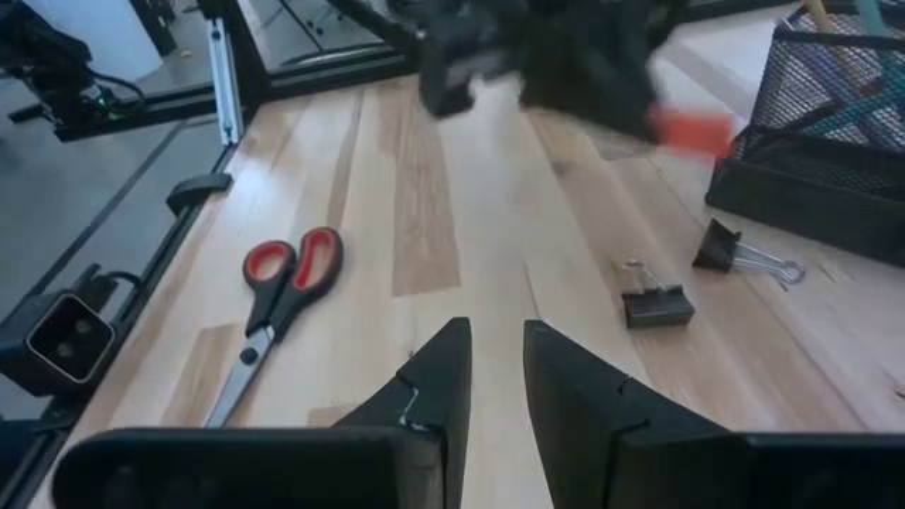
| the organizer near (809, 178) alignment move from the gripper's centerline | Right: 19.6 centimetres, up: 0.5 centimetres. |
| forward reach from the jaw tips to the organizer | 16.7 centimetres. |
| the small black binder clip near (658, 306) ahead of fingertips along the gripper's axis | 12.9 centimetres. |
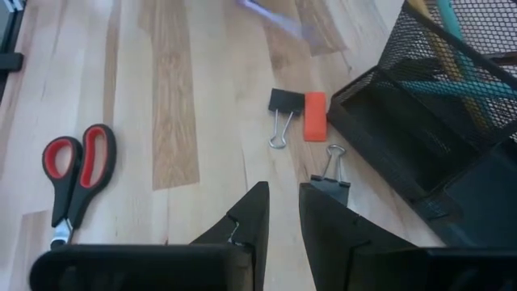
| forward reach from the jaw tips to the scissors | 11.7 centimetres. |
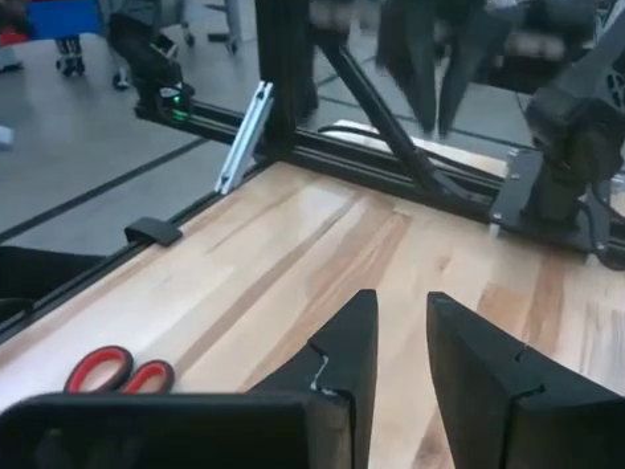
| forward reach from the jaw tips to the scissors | 15.4 centimetres. |
